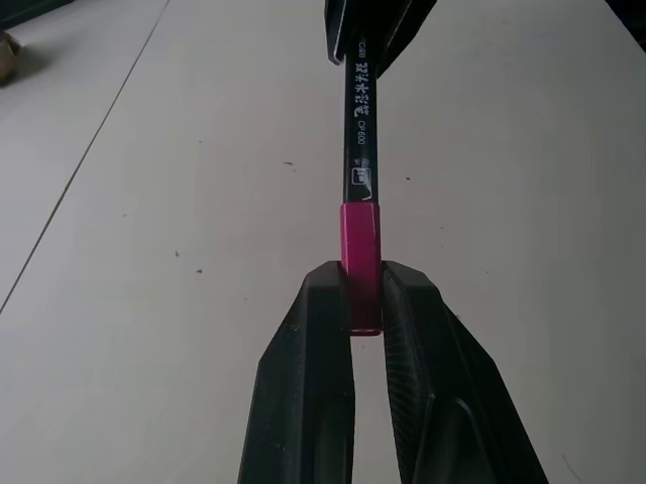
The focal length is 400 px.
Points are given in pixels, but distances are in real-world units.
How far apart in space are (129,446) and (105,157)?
18.5 cm

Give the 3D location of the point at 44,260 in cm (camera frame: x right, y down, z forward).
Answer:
(-15.0, 0.9, 21.2)

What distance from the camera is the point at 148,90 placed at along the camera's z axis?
0.966ft

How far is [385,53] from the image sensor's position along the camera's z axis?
11.1 centimetres

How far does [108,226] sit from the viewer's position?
21.8cm

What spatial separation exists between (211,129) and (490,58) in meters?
0.179

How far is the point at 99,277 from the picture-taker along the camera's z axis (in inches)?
7.76

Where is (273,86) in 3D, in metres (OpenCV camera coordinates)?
(-0.033, -0.106, 0.264)

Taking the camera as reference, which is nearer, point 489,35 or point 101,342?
point 101,342

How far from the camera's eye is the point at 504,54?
0.243 meters

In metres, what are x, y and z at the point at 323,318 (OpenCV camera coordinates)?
(0.000, 0.013, 0.071)

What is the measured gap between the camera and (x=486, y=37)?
25.7cm

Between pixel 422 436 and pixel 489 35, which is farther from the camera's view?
pixel 489 35

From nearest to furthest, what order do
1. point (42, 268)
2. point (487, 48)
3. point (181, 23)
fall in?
point (42, 268) → point (487, 48) → point (181, 23)

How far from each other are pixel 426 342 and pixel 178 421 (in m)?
0.118

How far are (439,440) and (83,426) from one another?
15.0cm

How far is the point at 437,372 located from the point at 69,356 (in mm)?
174

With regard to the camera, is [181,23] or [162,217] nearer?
[162,217]

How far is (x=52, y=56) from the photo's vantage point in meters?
0.361

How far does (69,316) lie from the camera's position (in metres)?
0.187

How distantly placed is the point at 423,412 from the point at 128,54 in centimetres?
37.9

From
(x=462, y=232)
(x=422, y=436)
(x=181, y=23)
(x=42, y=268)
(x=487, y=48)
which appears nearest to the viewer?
(x=422, y=436)

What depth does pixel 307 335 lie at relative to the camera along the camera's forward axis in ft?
0.220
